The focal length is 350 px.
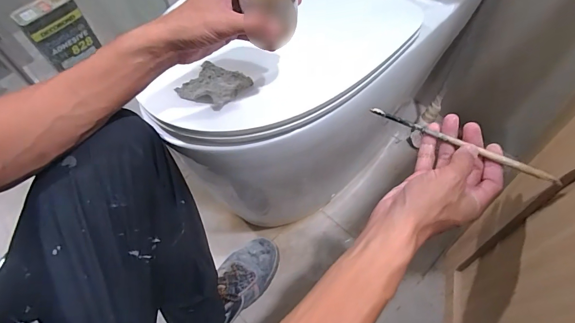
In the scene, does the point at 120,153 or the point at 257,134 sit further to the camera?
the point at 257,134

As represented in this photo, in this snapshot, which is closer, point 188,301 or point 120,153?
point 120,153

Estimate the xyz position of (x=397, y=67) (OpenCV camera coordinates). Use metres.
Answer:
(0.176, -0.150, 0.552)

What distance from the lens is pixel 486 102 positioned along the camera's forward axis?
0.83 metres

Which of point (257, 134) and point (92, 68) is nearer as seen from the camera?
point (92, 68)

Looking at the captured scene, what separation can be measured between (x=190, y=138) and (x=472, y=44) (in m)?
0.69

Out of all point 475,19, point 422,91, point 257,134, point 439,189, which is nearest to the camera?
point 439,189

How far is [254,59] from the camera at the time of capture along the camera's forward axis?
20.38 inches

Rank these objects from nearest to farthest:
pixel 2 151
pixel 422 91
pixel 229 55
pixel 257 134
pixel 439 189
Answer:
pixel 439 189
pixel 2 151
pixel 257 134
pixel 229 55
pixel 422 91

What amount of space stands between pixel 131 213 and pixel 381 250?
27.9 centimetres

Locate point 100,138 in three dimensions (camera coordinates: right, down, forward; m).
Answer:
(-0.212, -0.026, 0.392)

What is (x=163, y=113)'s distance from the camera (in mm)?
470

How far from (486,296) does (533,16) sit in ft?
1.78

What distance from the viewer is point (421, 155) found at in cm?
39.0

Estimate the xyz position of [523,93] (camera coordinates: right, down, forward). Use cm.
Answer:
(52.3, -15.1, 76.5)

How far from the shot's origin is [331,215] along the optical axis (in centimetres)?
84.7

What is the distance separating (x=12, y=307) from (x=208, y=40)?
0.35 meters

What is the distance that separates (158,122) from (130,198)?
0.12 m

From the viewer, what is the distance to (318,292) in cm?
30.4

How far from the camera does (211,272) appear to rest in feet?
1.92

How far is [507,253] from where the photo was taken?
465mm

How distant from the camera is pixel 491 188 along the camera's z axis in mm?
356

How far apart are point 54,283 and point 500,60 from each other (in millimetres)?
896
